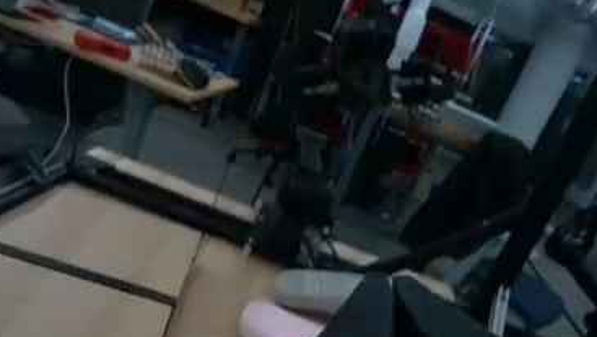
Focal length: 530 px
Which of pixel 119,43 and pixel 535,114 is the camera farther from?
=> Pixel 535,114
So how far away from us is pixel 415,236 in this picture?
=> 232 centimetres
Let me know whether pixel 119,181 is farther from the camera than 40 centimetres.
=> Yep
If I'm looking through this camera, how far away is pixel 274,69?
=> 515 centimetres
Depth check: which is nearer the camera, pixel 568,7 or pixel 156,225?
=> Pixel 156,225
